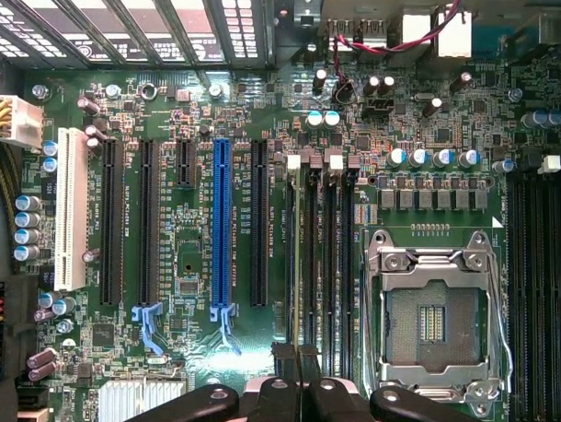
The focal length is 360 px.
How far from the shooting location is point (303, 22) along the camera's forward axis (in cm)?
18.6

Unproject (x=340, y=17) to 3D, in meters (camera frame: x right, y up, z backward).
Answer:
(0.031, 0.100, -0.187)

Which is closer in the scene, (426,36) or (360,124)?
(426,36)

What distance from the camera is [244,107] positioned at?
8.13 inches

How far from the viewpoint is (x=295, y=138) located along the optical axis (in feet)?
0.68

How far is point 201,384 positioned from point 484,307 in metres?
0.16

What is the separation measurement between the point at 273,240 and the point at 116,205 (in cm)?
8.9

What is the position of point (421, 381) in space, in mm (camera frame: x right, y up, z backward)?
(77, -93, -194)

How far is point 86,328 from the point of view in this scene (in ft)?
0.66

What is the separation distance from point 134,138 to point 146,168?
0.02m

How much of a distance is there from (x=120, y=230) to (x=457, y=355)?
0.654ft

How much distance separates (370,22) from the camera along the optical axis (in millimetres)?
190

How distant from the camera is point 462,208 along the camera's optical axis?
20.0 cm

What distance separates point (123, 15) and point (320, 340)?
18.5cm

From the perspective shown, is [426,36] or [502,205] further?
[502,205]

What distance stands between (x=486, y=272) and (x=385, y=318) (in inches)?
2.38

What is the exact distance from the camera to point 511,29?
7.74 inches

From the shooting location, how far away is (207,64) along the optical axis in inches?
7.98

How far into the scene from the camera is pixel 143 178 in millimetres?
200

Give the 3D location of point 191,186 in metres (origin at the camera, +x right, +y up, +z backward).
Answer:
(-0.049, 0.013, -0.199)

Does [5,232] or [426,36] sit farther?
[5,232]
